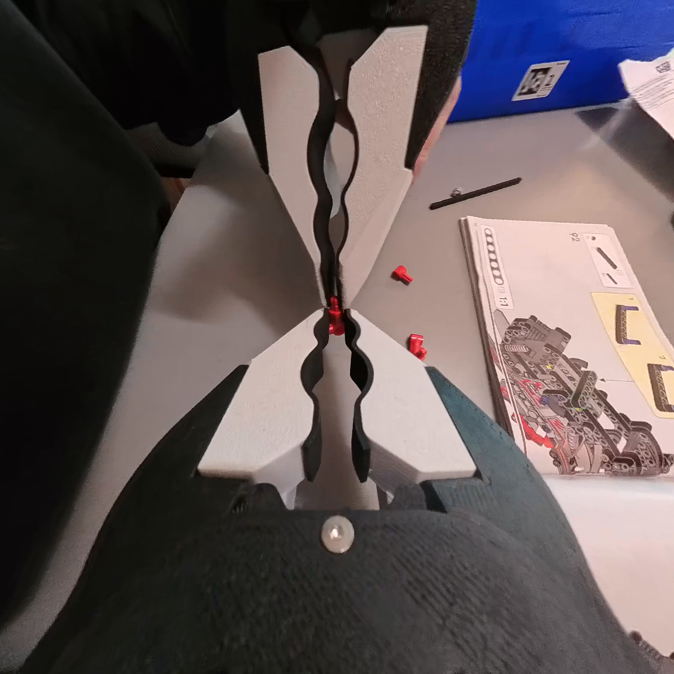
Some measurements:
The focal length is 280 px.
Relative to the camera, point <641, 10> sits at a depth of 0.240m.
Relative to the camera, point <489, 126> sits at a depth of 0.302m.
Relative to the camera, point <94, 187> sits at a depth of 0.156m.
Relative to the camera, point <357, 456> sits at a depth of 0.148m.
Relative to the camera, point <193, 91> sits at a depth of 0.201m.
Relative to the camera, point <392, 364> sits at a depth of 0.095m.
